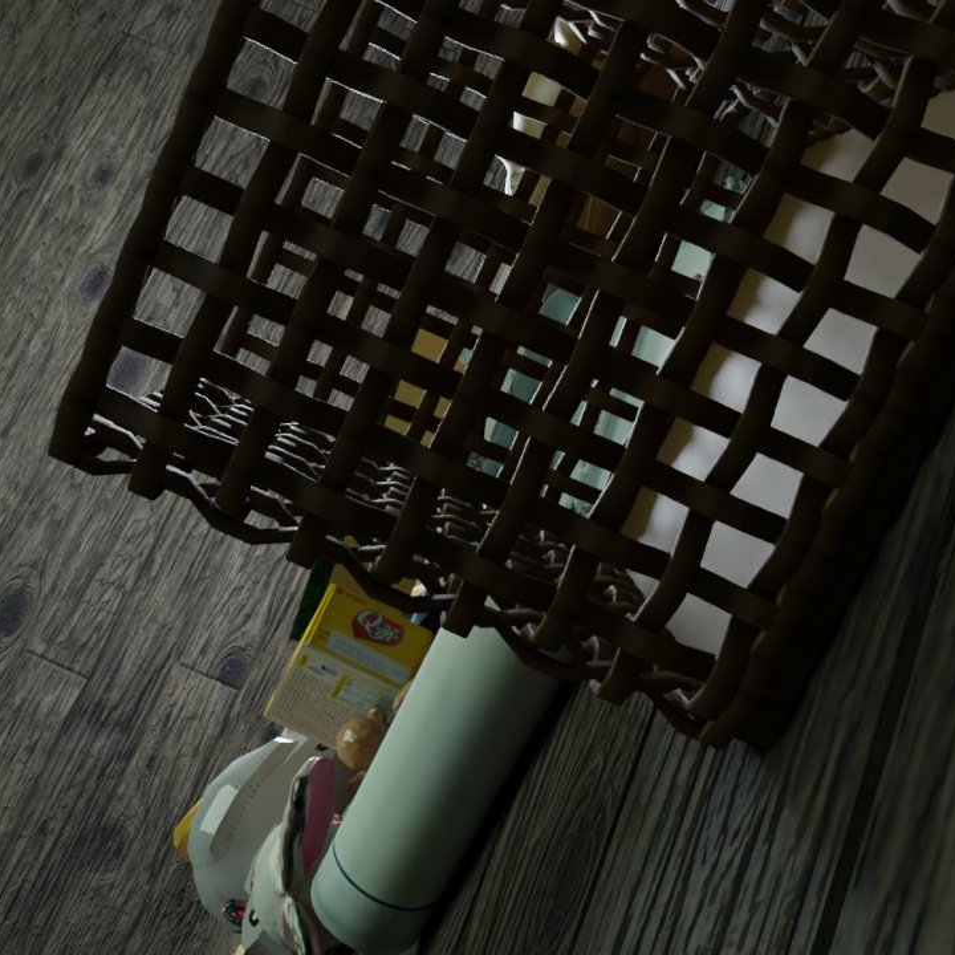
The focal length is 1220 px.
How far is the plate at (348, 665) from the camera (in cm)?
112.1
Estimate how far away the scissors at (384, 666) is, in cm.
94.7
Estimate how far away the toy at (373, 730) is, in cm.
78.3
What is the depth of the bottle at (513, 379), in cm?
100.6
